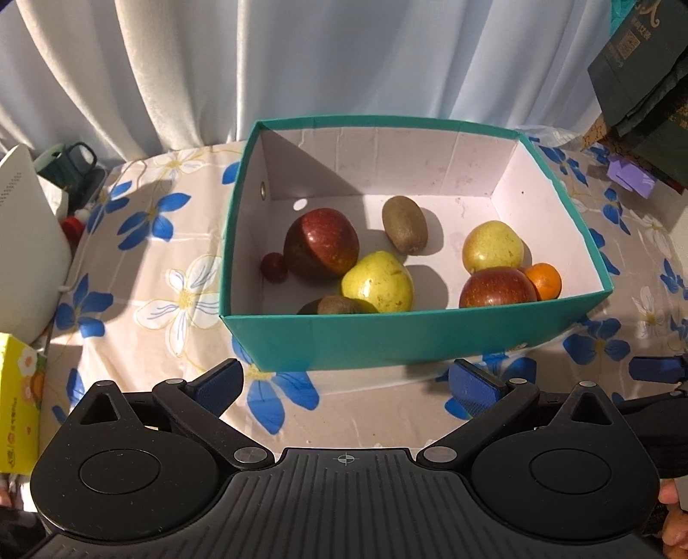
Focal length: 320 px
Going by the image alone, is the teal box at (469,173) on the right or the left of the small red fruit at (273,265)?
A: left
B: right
B
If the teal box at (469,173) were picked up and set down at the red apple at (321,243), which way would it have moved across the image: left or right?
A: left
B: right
A
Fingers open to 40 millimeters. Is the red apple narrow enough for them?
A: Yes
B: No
B
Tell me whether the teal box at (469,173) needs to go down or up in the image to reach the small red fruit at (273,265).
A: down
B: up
A
